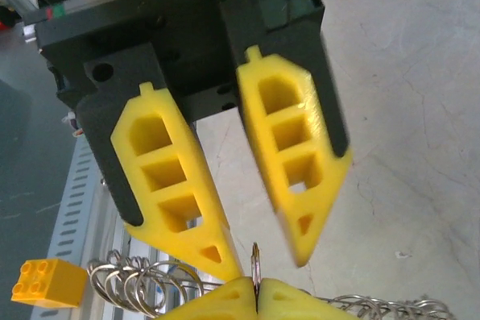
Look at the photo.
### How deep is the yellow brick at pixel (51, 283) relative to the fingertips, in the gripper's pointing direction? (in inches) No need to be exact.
5 inches

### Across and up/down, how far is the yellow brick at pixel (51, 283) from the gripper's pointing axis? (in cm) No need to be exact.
left by 16 centimetres and down by 11 centimetres

